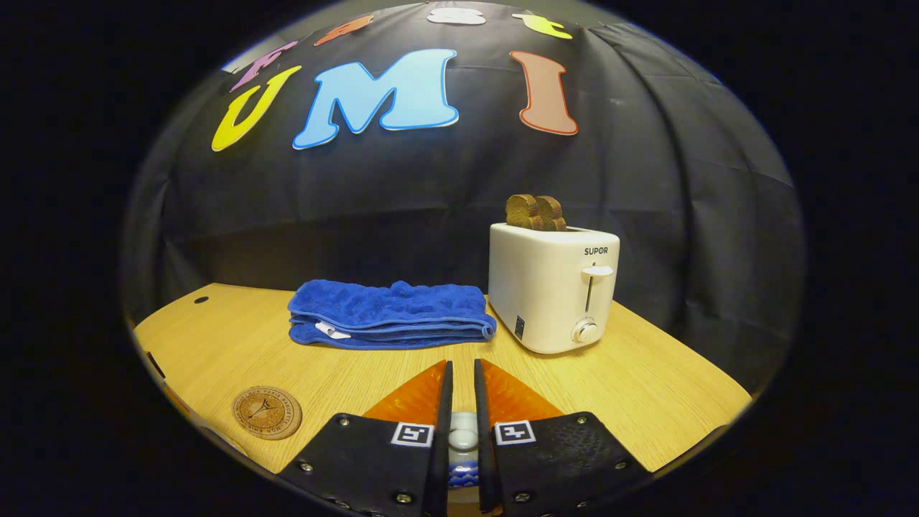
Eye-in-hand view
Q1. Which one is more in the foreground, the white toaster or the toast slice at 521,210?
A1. white toaster

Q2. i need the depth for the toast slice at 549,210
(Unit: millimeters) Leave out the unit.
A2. 306

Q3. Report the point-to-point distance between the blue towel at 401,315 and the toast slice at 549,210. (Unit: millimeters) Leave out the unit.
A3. 273

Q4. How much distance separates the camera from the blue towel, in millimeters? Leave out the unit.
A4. 310

